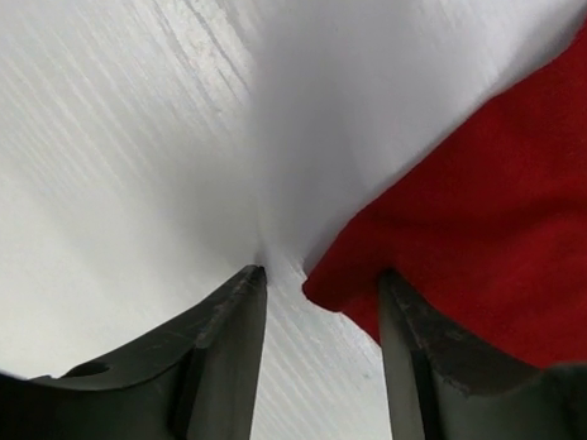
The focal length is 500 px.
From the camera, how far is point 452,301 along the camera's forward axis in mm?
150

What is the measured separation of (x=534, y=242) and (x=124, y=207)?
0.119m

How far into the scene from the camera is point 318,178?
0.451 feet

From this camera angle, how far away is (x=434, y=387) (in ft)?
0.245

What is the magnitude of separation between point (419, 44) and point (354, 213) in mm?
48

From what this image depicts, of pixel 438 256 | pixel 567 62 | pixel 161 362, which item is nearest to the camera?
pixel 161 362

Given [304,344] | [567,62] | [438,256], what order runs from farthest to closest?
1. [304,344]
2. [438,256]
3. [567,62]

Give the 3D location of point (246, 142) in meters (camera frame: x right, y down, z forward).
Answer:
(-0.012, -0.021, 0.135)

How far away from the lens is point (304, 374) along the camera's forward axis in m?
0.171

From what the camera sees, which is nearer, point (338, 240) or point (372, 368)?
point (338, 240)

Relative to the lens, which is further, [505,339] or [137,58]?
[505,339]

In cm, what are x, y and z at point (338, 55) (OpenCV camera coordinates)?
(1.1, -4.1, 12.2)

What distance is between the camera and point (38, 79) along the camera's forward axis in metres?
0.134

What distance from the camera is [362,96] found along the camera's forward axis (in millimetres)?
126

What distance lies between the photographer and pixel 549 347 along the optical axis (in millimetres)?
154

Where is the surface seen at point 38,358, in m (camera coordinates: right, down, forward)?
(-0.088, 0.048, 0.180)

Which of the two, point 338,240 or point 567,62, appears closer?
point 567,62

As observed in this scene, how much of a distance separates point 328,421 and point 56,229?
11.2cm

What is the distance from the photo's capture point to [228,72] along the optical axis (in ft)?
0.417

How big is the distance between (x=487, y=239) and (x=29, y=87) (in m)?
0.131

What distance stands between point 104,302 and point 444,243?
109 mm

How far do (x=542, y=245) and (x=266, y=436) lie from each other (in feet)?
0.397

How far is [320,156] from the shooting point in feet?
0.440
